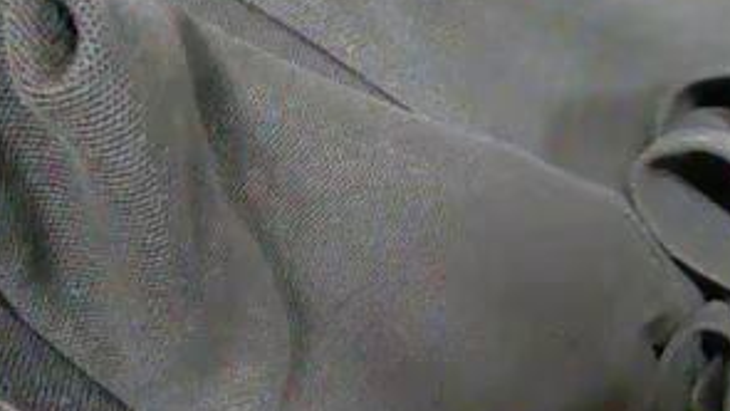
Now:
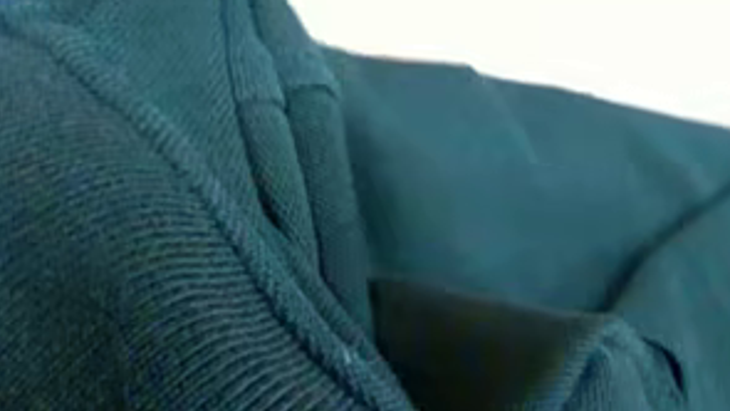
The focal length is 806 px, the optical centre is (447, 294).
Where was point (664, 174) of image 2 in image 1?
out of view
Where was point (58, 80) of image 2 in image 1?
out of view
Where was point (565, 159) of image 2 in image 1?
out of view
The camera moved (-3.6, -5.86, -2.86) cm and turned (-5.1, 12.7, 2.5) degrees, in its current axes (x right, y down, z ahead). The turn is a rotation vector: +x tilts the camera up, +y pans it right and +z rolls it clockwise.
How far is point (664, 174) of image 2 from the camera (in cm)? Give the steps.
Same point in image 1: out of view, so can't triangulate
Estimated depth ≈ 26.5 cm
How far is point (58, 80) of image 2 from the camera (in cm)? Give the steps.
Same point in image 1: out of view, so can't triangulate
Estimated depth ≈ 12.9 cm
